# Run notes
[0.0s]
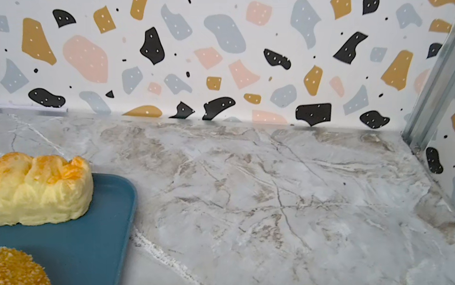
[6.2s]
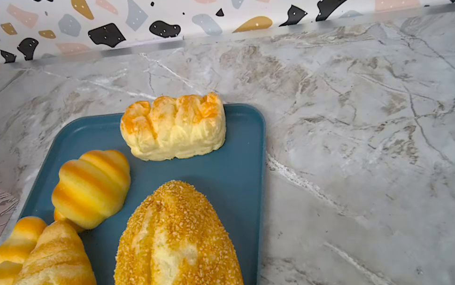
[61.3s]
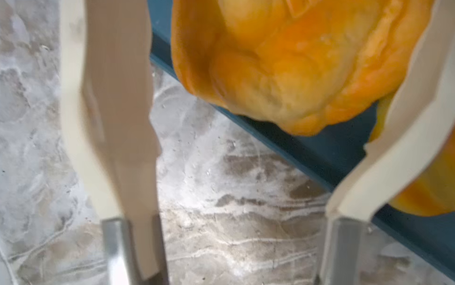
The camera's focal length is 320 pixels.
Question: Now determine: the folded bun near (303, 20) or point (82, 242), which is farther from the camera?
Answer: point (82, 242)

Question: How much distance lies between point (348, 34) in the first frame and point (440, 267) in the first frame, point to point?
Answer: 283 millimeters

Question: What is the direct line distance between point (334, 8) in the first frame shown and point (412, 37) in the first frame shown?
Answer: 114 millimeters

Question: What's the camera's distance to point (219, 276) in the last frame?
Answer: 163 millimeters

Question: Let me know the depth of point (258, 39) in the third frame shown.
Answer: 97 millimeters

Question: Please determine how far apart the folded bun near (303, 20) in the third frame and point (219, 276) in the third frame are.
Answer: 123 millimeters

